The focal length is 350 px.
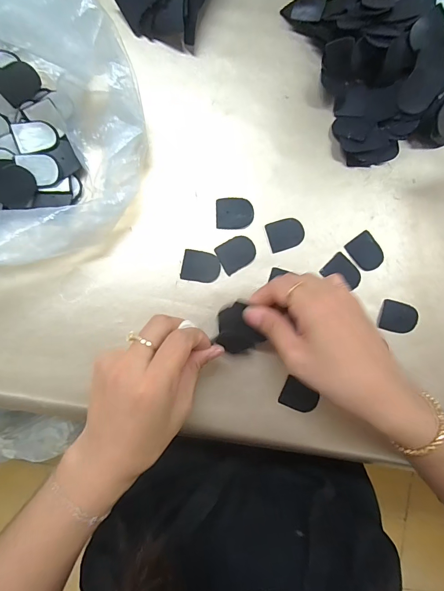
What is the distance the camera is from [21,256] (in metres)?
0.280

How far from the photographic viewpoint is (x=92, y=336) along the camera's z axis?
30.1 cm

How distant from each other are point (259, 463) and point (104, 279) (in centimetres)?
28.0

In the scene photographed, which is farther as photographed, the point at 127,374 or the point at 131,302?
the point at 131,302

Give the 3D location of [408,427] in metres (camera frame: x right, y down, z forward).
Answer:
(0.124, 0.088, 0.232)

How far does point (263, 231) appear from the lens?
0.321 metres

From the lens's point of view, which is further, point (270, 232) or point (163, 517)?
point (163, 517)

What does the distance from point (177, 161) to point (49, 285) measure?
158mm

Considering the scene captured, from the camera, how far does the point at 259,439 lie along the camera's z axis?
318 mm

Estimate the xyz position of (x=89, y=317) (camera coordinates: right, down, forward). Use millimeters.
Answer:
(-115, 19, 303)

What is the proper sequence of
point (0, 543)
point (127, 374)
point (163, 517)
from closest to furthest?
1. point (127, 374)
2. point (0, 543)
3. point (163, 517)

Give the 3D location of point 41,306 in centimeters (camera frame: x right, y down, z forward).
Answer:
(-15.6, 0.9, 30.1)

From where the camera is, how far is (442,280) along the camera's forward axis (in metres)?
0.331

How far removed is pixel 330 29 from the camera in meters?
0.313

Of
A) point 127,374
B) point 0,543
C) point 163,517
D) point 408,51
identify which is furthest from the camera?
point 163,517

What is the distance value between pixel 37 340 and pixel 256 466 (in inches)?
11.03

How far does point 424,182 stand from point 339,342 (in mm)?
207

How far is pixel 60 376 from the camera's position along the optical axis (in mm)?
298

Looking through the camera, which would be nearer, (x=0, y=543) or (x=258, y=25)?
(x=0, y=543)

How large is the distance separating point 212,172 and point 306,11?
0.169m

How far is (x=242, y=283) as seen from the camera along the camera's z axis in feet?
1.043

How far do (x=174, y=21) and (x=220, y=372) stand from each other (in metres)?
0.309

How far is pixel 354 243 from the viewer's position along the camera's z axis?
1.074 ft
